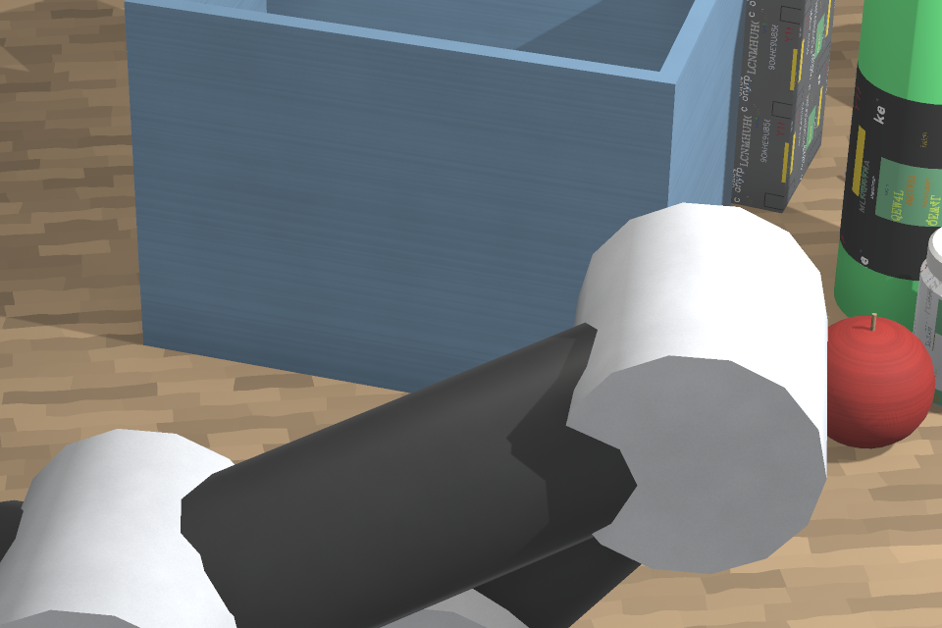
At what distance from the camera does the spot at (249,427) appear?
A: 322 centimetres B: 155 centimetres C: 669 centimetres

B: 155 centimetres

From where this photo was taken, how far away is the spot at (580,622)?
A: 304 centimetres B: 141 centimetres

B: 141 centimetres

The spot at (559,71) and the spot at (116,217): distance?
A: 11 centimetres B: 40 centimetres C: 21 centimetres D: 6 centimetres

B: 40 centimetres

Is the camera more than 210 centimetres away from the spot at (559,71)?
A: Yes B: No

B: No

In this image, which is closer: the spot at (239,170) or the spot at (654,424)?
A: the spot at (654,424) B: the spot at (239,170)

A: the spot at (654,424)

